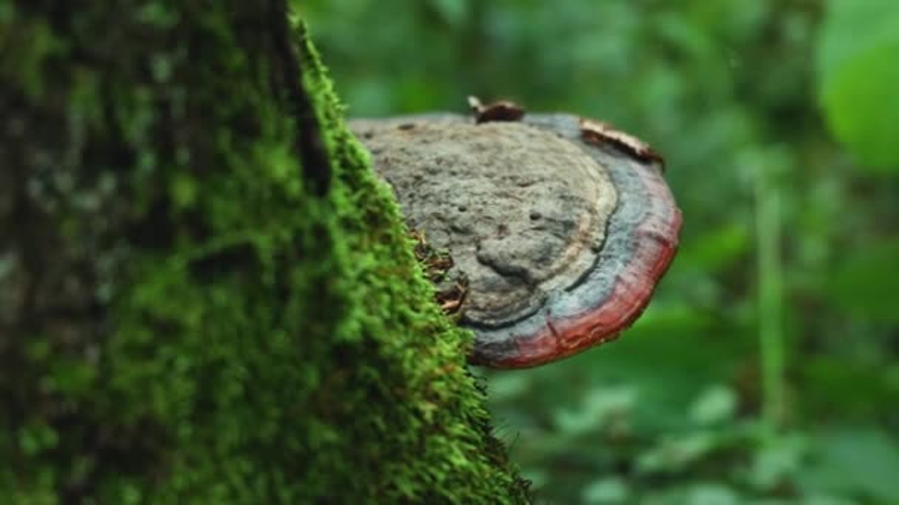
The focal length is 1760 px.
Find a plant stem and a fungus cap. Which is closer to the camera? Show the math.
Plant stem: pixel (771, 294), depth ≈ 165.9 cm
Fungus cap: pixel (531, 226), depth ≈ 77.3 cm
Depths: 77.3 < 165.9
Closer: fungus cap
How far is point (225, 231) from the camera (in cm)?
59.8
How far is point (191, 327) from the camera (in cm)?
59.2
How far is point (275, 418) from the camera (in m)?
0.614
